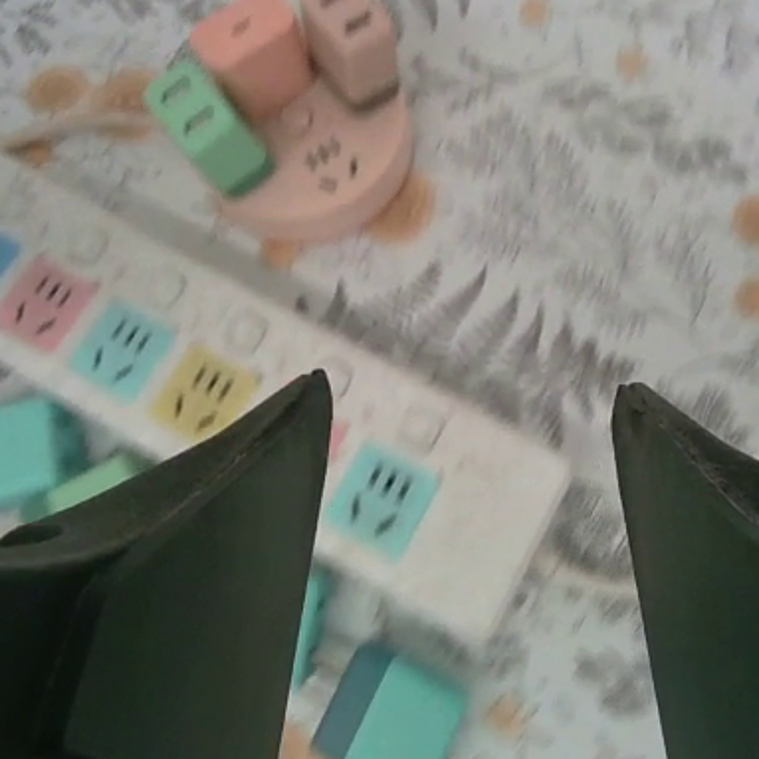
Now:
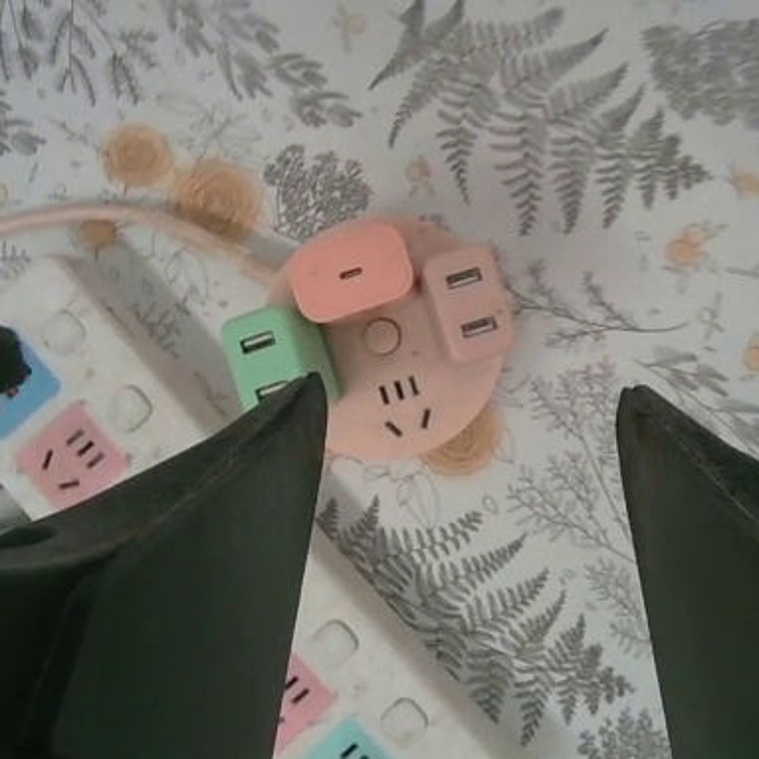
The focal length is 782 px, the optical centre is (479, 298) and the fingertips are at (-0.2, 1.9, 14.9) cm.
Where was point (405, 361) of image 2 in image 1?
[322, 131]
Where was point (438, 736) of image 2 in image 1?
[457, 427]
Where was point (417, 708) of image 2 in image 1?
[427, 408]
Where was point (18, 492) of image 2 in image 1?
out of view
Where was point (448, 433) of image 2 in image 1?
[376, 173]
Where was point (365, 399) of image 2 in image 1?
[296, 169]
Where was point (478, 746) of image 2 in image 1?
[500, 429]
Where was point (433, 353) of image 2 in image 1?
[343, 117]
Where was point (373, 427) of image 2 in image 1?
[309, 190]
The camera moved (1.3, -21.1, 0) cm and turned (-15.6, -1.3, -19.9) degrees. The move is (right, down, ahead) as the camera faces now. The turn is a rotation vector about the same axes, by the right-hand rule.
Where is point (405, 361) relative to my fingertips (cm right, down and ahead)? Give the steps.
In image 1: (322, 131)
Lens distortion: small
Corrected for the turn = (322, 131) rotated by (15.6, 1.3, 19.9) degrees = (436, -154)
Disparity in y = -154 - 361 = -515 px
Pixels from centre = -154 - 298 = -452 px
Depth = (focal length × move down - pixels from centre × move ahead) / disparity = (782 × (-21.1) - (-452) × 0) / (-515) = (-16500.2 - 0) / (-515) = -16500.2 / (-515) = 32.0 cm
Right of the camera = (x - centre x) × depth / focal length = (405 - 479) × 32.0 / 782 = -3.0 cm
Down from the camera = (y - centre y) × depth / focal length = (361 - 298) × 32.0 / 782 = 2.6 cm
From the fingertips = (right, down, depth) - fingertips = (-3.0, 2.6, 32.0) - (-0.2, 1.9, 14.9) = (-2.8, 0.7, 17.1) cm
If I closed now, would that point be between the fingertips? no
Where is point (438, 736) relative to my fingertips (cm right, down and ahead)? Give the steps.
In image 1: (457, 427)
Lens distortion: small
Corrected for the turn = (457, 427) rotated by (15.6, 1.3, 19.9) degrees = (469, 205)
Disparity in y = 205 - 736 = -531 px
Pixels from centre = 205 - 298 = -93 px
Depth = (focal length × move down - pixels from centre × move ahead) / disparity = (782 × (-21.1) - (-93) × 0) / (-531) = (-16500.2 - 0) / (-531) = -16500.2 / (-531) = 31.1 cm
Right of the camera ≈ -1.6 cm
Down from the camera ≈ 17.6 cm
From the fingertips = (right, down, depth) - fingertips = (-1.6, 17.6, 31.1) - (-0.2, 1.9, 14.9) = (-1.4, 15.7, 16.2) cm
If I closed now, would that point be between the fingertips? no
